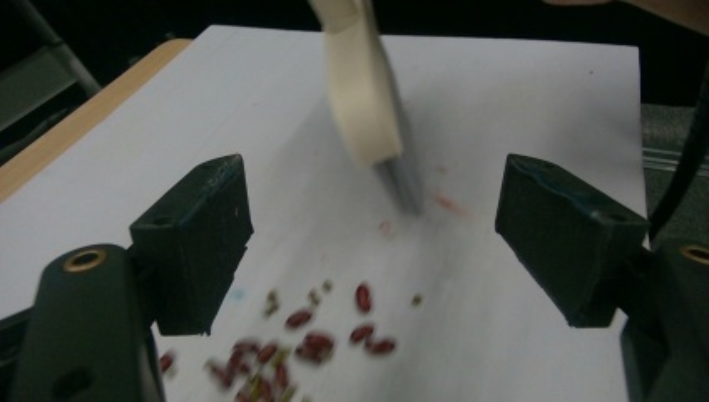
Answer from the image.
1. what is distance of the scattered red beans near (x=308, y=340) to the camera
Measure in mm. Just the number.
208
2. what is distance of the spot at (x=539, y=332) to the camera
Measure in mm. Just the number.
193
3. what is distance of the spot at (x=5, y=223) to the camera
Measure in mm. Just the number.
311
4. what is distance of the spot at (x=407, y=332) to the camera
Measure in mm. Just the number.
204
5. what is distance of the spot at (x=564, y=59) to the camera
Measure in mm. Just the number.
345
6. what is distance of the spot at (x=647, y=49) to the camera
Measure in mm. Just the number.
424
